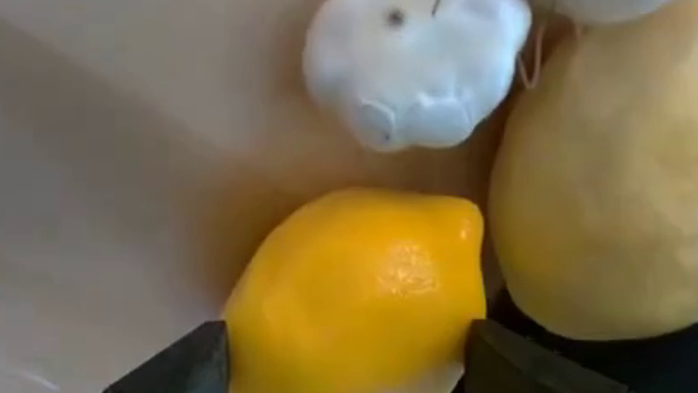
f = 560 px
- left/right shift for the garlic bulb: Right 0.7 centimetres
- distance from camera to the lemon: 10.3 centimetres
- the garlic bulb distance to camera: 8.8 centimetres
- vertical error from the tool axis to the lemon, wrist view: Up 0.7 centimetres
